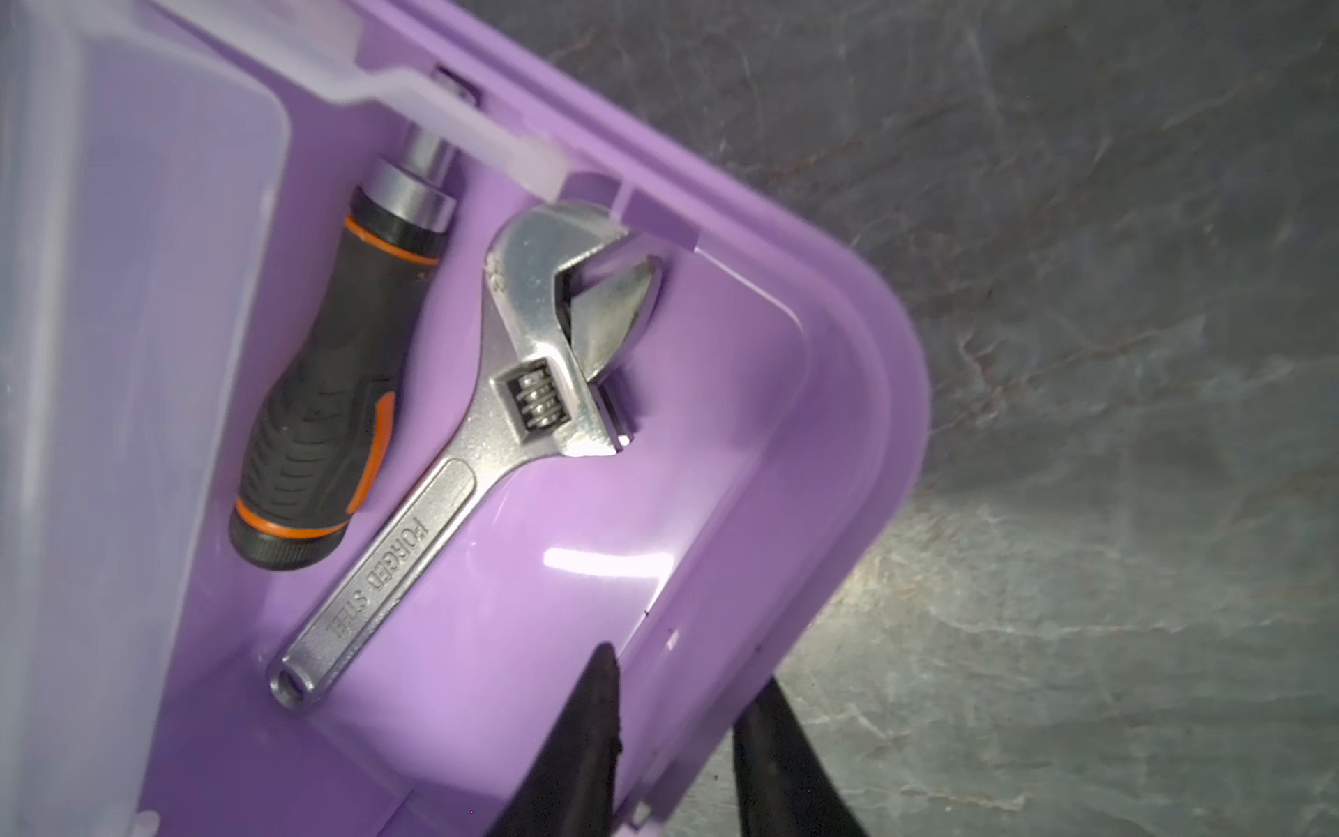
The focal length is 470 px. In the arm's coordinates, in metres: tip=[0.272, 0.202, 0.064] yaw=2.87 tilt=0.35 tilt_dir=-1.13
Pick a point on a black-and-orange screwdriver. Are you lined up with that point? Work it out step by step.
Black-and-orange screwdriver: pixel (319, 434)
Where the gripper would land: (673, 676)
Offset right in the picture ≈ -0.101 m
Offset up in the picture ≈ 0.037 m
Picture right, in the arm's axes = (cos(yaw), sin(yaw)) = (cos(2.87), sin(2.87)) = (-0.963, 0.268)
Picture up, in the arm's axes = (-sin(yaw), cos(yaw)) = (-0.268, -0.963)
Move = offset right × picture right + offset up × picture up = -0.101 × (-0.963, 0.268) + 0.037 × (-0.268, -0.963) = (0.087, -0.063) m
New position = tip + move = (0.272, 0.202) + (0.087, -0.063) = (0.359, 0.139) m
Distance to move = √(0.087² + (-0.063)²) = 0.107 m
Lined up (within 0.02 m)? 0.107 ≥ 0.02, so no
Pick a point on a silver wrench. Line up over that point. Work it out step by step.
Silver wrench: pixel (463, 471)
Where the gripper would land: (673, 676)
Offset right in the picture ≈ -0.075 m
Offset up in the picture ≈ 0.023 m
Picture right, in the arm's axes = (cos(yaw), sin(yaw)) = (cos(2.87), sin(2.87)) = (-0.963, 0.268)
Picture up, in the arm's axes = (-sin(yaw), cos(yaw)) = (-0.268, -0.963)
Move = offset right × picture right + offset up × picture up = -0.075 × (-0.963, 0.268) + 0.023 × (-0.268, -0.963) = (0.066, -0.042) m
New position = tip + move = (0.272, 0.202) + (0.066, -0.042) = (0.338, 0.160) m
Distance to move = √(0.066² + (-0.042)²) = 0.078 m
Lined up before the move (within 0.02 m)? 0.078 ≥ 0.02, so no
